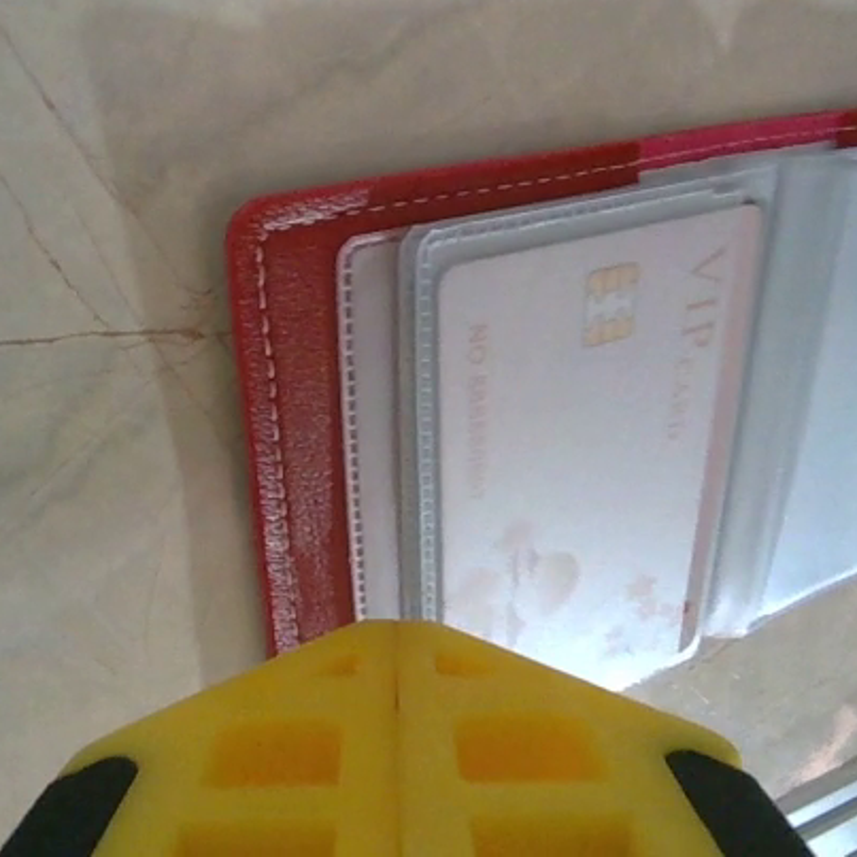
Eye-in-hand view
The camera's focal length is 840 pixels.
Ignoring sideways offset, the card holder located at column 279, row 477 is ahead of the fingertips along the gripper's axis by 2 cm.
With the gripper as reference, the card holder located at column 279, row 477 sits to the left.
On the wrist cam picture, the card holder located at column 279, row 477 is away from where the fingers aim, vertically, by 1 cm up.
